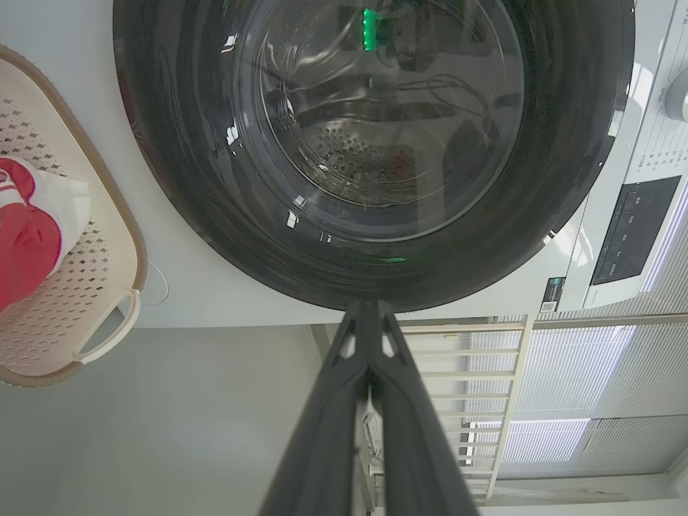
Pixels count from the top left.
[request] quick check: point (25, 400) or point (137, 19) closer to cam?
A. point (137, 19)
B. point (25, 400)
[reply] A
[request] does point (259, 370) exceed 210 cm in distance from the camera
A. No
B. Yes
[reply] A
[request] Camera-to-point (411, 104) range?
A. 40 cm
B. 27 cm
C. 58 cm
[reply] A
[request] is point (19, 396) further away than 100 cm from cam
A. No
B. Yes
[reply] A
